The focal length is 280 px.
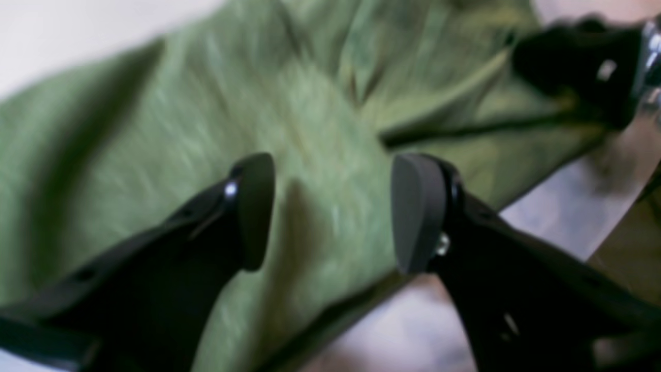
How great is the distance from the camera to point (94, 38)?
5.51 inches

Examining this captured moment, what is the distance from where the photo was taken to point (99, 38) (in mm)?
140

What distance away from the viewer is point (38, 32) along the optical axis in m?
0.135

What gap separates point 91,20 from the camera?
14.2cm

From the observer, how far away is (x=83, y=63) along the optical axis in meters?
0.135

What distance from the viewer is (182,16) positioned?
0.504 ft

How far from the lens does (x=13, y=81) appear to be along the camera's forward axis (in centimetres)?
12.7

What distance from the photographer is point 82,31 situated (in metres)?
0.139
